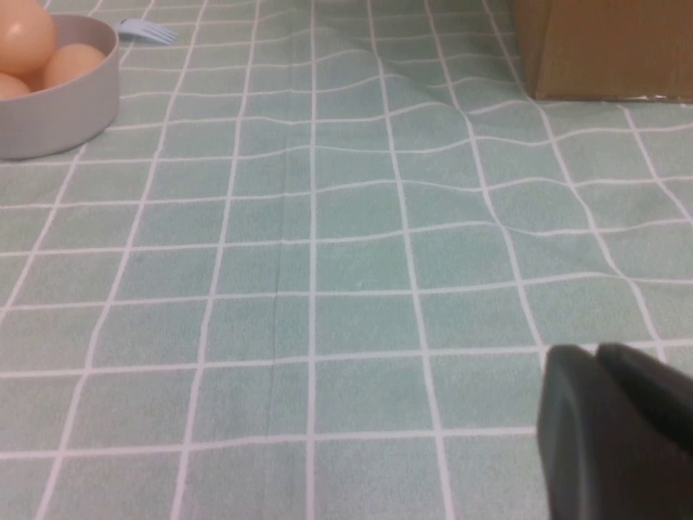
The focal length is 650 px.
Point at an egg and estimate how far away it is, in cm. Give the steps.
Position in the image: (76, 60)
Edges: (43, 72), (100, 52)
Apparent size = sqrt((100 - 43)^2 + (72 - 52)^2) = 60 px
True size ≈ 3.8 cm
Depth = focal length * true size / apparent size = 650 * 3.8 / 60 = 41.2 cm
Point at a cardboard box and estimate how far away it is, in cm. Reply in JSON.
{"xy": [588, 49], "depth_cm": 39.5}
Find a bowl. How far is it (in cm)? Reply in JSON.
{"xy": [47, 121], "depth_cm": 39.1}
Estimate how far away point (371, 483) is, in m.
0.231
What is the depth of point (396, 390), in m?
0.260
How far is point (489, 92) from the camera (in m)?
0.433
